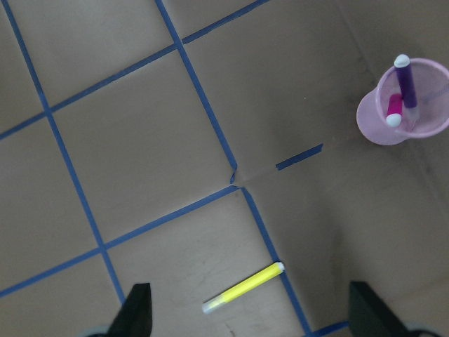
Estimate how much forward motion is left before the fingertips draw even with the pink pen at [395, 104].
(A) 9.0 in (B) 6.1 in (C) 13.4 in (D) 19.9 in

A

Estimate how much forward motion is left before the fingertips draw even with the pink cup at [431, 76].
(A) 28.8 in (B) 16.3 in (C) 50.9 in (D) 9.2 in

D

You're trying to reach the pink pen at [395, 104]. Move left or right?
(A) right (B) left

A

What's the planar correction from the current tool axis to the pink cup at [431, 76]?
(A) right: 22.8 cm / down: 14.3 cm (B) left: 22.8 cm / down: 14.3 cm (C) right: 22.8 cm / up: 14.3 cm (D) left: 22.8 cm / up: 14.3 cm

C

